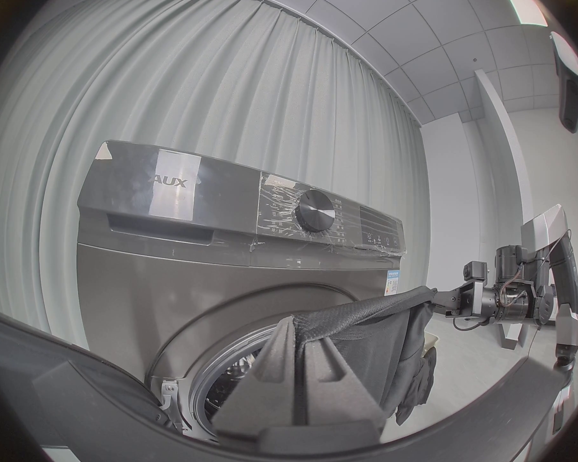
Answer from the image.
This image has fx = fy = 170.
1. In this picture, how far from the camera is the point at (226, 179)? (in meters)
0.186 meters
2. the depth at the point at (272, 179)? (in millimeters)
217 millimeters
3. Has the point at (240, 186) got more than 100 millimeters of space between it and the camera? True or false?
True
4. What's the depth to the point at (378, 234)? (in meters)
0.310 meters
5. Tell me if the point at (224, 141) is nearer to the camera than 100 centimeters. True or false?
True
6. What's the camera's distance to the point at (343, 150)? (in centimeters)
103.7 centimeters
